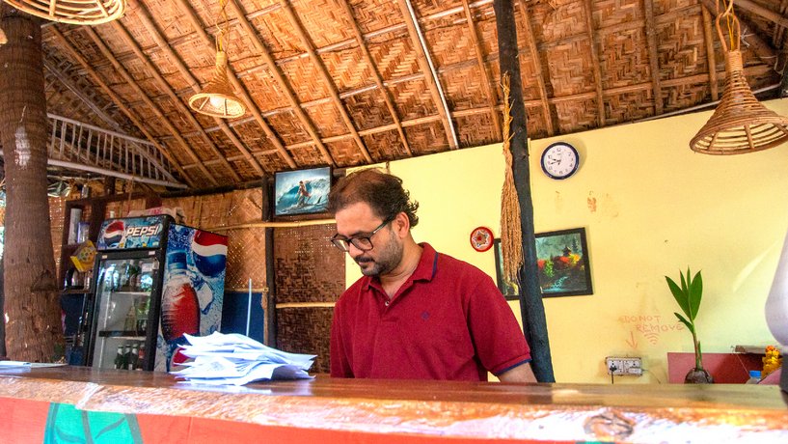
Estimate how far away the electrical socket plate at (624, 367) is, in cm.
383.6
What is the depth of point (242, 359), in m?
1.234
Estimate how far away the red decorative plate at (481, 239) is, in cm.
458.2
